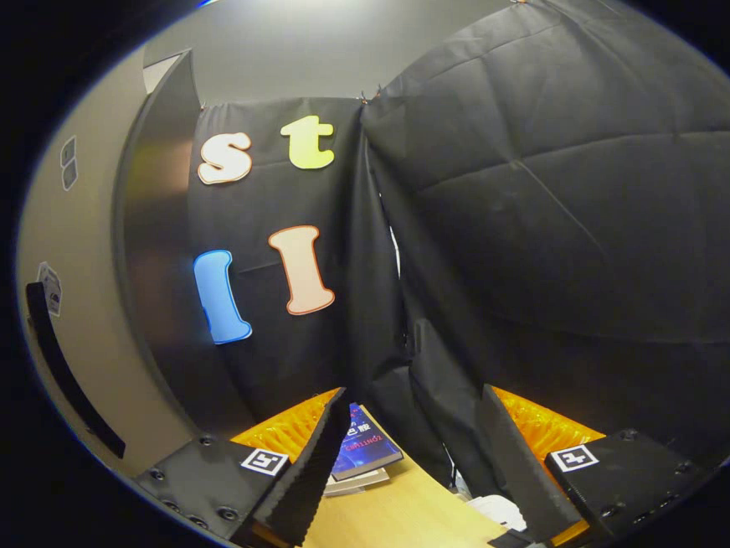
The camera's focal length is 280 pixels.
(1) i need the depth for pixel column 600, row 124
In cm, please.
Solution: I'd estimate 23.8 centimetres.
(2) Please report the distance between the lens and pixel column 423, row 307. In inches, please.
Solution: About 35.0 inches from the camera.
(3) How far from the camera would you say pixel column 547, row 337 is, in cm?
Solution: It's about 44.8 centimetres away.
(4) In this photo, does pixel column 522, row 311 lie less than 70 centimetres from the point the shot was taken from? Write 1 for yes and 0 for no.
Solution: 1
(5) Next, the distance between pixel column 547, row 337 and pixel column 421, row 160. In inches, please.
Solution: About 24.0 inches apart.
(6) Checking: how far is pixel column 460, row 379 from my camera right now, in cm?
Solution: Roughly 80.6 centimetres.
